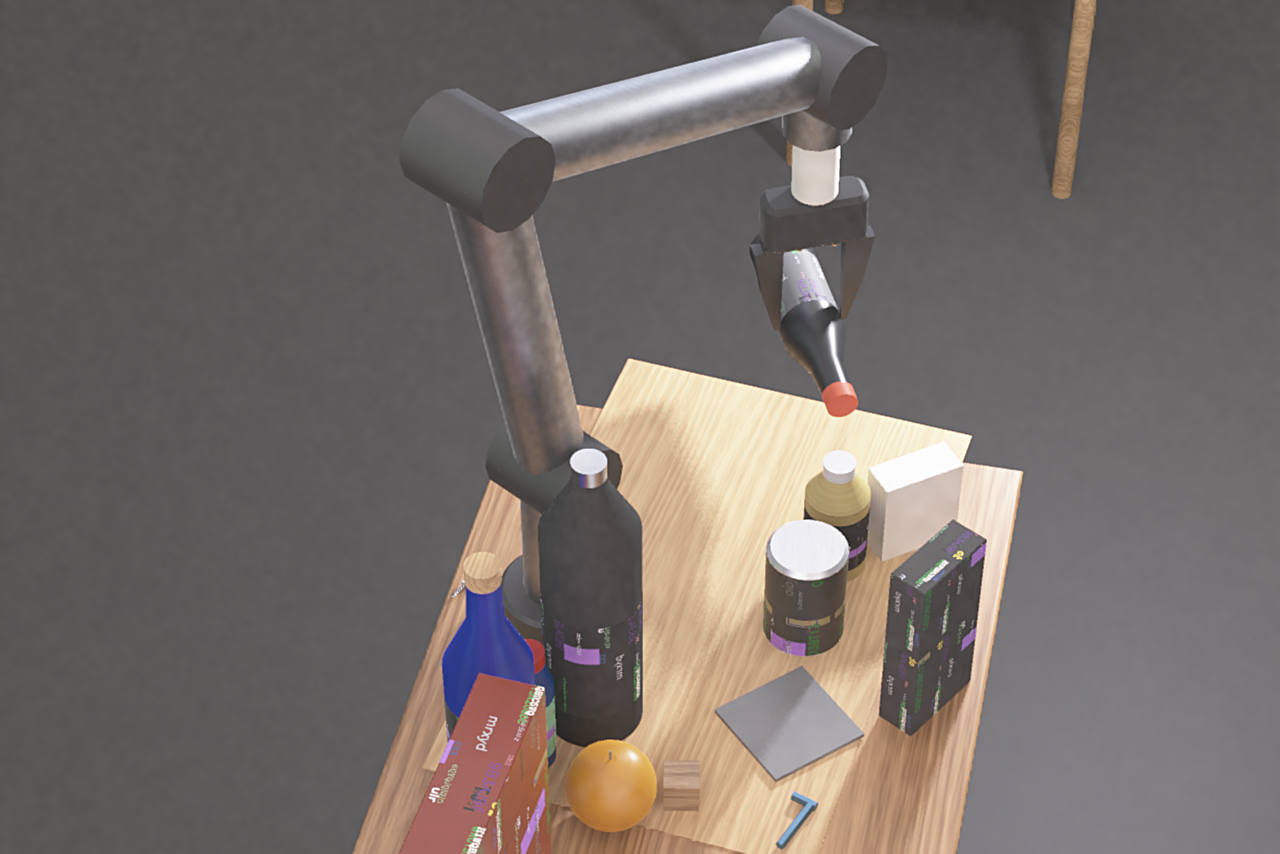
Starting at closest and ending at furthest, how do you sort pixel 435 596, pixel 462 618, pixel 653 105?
pixel 653 105 → pixel 462 618 → pixel 435 596

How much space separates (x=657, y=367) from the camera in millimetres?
2890

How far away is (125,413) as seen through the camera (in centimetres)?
373.2

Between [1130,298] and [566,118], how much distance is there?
179.2 centimetres

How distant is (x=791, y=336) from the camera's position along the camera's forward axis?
107.15 inches

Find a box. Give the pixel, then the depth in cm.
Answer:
(931, 626), 245.7 cm

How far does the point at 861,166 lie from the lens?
4.101 metres

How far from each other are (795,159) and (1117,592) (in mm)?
1099

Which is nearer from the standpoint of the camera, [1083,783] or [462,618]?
[462,618]

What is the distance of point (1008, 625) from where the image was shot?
3.459 m

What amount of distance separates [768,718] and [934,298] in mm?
1441

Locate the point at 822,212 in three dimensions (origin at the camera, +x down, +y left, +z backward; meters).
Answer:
(-0.197, -0.167, -2.628)

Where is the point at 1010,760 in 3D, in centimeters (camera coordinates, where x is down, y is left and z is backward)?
(38.5, -42.8, -330.7)

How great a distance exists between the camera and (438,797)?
7.051ft

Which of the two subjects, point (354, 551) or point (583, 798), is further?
point (354, 551)

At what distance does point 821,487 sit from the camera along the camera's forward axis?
2.614 meters

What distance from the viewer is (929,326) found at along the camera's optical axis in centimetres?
385.1

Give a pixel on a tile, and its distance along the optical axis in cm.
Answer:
(789, 723), 254.4 cm

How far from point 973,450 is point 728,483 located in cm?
97.1
